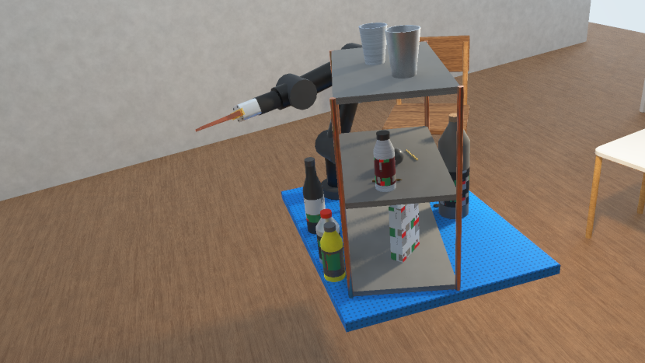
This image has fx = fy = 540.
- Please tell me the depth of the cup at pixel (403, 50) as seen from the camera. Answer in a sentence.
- Along the camera's viewing axis, the cup at pixel (403, 50) is 1.15 m out.
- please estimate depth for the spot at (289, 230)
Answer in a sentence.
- The range from the camera to the spot at (289, 230) is 2.94 m.
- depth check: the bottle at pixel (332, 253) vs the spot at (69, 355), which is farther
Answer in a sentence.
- Depth comparison of the bottle at pixel (332, 253) and the spot at (69, 355): the farther is the spot at (69, 355).
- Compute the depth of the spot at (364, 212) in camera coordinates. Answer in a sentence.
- From where the picture was taken, the spot at (364, 212) is about 1.66 m away.
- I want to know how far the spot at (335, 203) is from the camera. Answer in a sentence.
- In camera coordinates, the spot at (335, 203) has a depth of 1.76 m.
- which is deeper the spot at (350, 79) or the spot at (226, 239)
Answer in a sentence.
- Comparing the spot at (350, 79) with the spot at (226, 239), the object at greater depth is the spot at (226, 239).
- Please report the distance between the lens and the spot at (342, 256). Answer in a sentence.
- Along the camera's viewing axis, the spot at (342, 256) is 1.37 m out.
